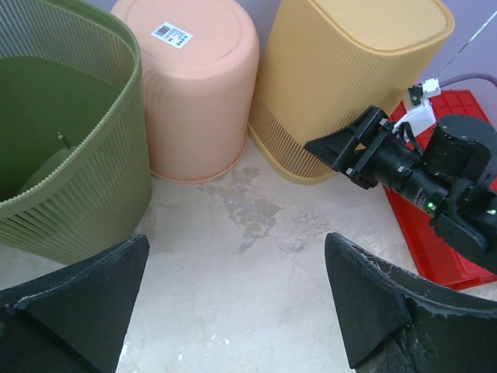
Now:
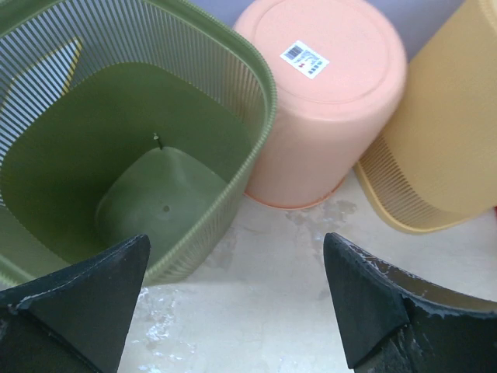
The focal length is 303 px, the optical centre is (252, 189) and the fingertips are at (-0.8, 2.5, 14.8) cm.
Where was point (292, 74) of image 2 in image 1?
[163, 46]
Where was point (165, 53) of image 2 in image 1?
[45, 42]
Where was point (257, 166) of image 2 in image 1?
[156, 139]
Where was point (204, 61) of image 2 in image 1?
[82, 42]
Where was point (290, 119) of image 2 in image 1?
[166, 80]
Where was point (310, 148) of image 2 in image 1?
[191, 105]
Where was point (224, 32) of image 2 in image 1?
[92, 10]
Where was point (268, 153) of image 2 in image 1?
[159, 120]
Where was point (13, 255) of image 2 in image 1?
out of view
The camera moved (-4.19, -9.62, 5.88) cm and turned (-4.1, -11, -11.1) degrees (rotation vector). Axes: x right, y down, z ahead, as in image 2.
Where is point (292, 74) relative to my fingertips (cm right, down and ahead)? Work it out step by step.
Match in image 1: (163, 46)
Lens distortion: small
With the camera's turn undone = (163, 46) rotated by (4.1, 11, 11.1) degrees = (252, 14)
Shift in y = 14 - 74 = -60 px
Pixels from centre = 14 - 189 = -175 px
Depth = (focal length * move down - pixels from centre * move ahead) / shift = (303 * (-9.62) - (-175) * 5.88) / (-60) = (-2914.86 - (-1029)) / (-60) = -1885.86 / (-60) = 31.4 cm
Right of the camera = (x - centre x) * depth / focal length = (292 - 252) * 31.4 / 303 = 4.1 cm
Down from the camera = (y - centre y) * depth / focal length = (74 - 189) * 31.4 / 303 = -11.9 cm
Offset = (right, down, depth) - fingertips = (4.1, -11.9, 31.4) - (-0.8, 2.5, 14.8) = (4.9, -14.4, 16.6) cm
Would the fingertips close on that exact spot? no
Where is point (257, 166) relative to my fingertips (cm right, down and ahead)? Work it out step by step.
Match in image 1: (156, 139)
Lens distortion: small
With the camera's turn undone = (156, 139) rotated by (4.1, 11, 11.1) degrees = (229, 107)
Shift in y = 107 - 166 = -59 px
Pixels from centre = 107 - 189 = -82 px
Depth = (focal length * move down - pixels from centre * move ahead) / shift = (303 * (-9.62) - (-82) * 5.88) / (-59) = (-2914.86 - (-482.16)) / (-59) = -2432.7 / (-59) = 41.2 cm
Right of the camera = (x - centre x) * depth / focal length = (257 - 252) * 41.2 / 303 = 0.7 cm
Down from the camera = (y - centre y) * depth / focal length = (166 - 189) * 41.2 / 303 = -3.1 cm
Offset = (right, down, depth) - fingertips = (0.7, -3.1, 41.2) - (-0.8, 2.5, 14.8) = (1.5, -5.6, 26.4) cm
Would the fingertips close on that exact spot? no
